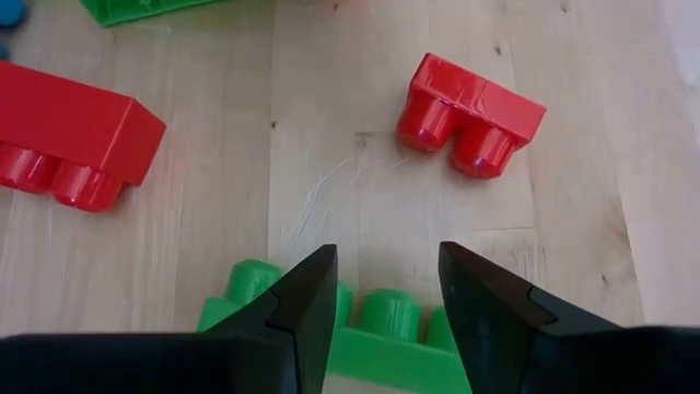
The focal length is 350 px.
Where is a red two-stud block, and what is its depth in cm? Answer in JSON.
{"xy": [81, 135], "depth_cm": 16.3}
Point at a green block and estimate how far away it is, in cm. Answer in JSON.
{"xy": [380, 356], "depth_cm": 14.2}
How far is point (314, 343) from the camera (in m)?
0.079
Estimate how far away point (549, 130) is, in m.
0.195
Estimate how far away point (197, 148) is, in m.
0.195
